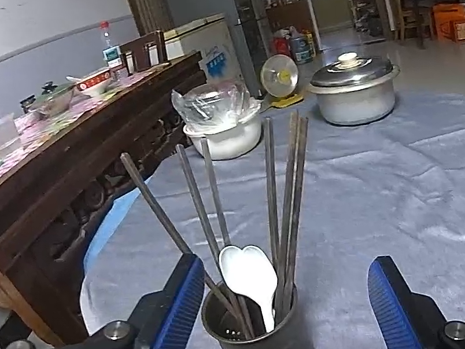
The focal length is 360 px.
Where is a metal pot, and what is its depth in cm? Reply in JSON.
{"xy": [352, 89], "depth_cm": 70.1}
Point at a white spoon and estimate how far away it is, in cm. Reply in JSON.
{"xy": [249, 275], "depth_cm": 27.4}
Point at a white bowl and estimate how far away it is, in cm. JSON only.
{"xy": [227, 144], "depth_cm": 74.4}
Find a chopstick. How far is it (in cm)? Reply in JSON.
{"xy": [162, 217], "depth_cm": 26.3}
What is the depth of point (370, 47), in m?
4.240
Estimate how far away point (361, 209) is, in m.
0.497
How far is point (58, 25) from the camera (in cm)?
166.6
